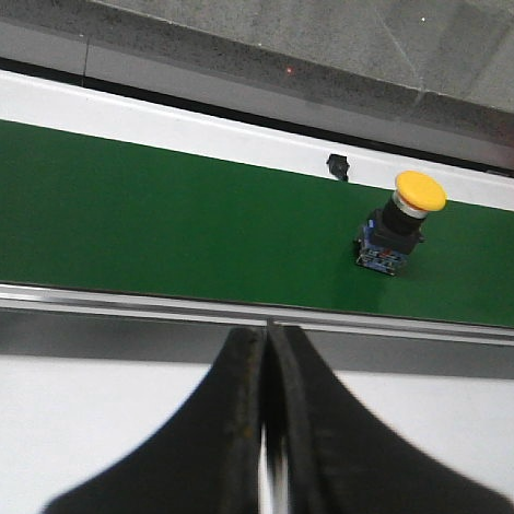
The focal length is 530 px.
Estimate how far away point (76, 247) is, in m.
0.333
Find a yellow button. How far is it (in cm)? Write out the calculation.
Location: (418, 188)
Endpoints: (395, 178), (445, 203)
Apparent span = √((445 − 395)² + (203 − 178)²) = 56 px
Real span ≈ 3.8 cm
Distance = focal length × real span ÷ apparent span = 530 × 3.8 ÷ 56 = 36.0 cm
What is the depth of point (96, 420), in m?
0.333
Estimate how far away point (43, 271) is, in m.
0.313
